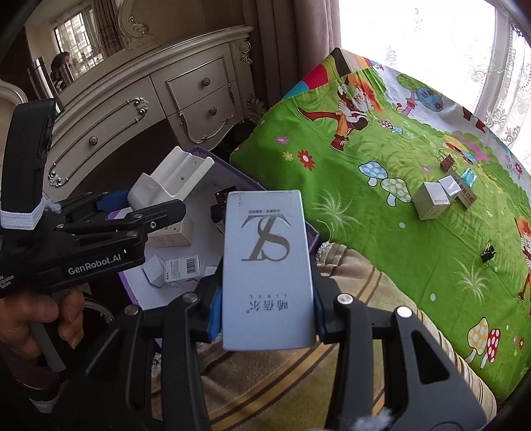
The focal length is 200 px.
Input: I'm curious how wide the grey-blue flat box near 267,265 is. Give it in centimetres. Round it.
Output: Approx. 4 centimetres
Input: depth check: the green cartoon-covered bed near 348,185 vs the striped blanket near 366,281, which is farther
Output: The green cartoon-covered bed
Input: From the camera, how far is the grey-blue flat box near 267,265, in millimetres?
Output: Approx. 91 millimetres
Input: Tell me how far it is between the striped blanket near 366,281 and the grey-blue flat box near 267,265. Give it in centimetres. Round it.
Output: Approx. 12 centimetres
